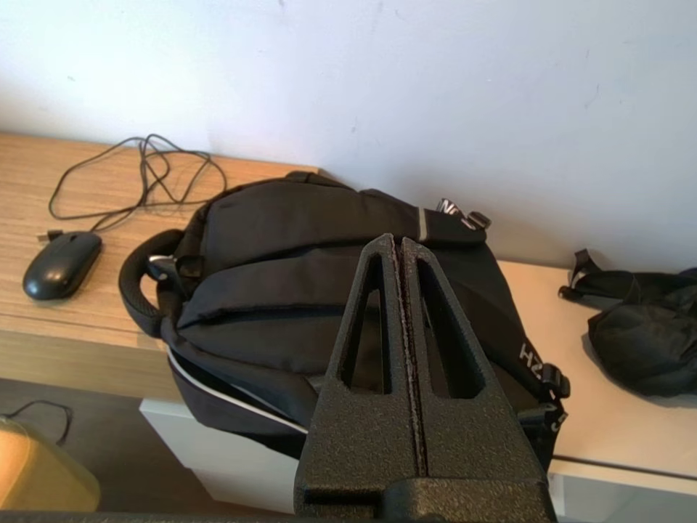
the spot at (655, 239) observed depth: 77 centimeters
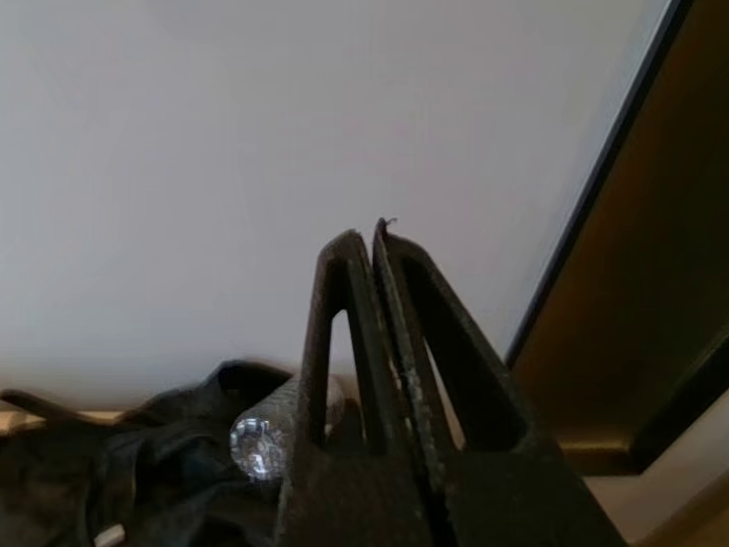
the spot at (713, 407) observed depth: 93 centimeters
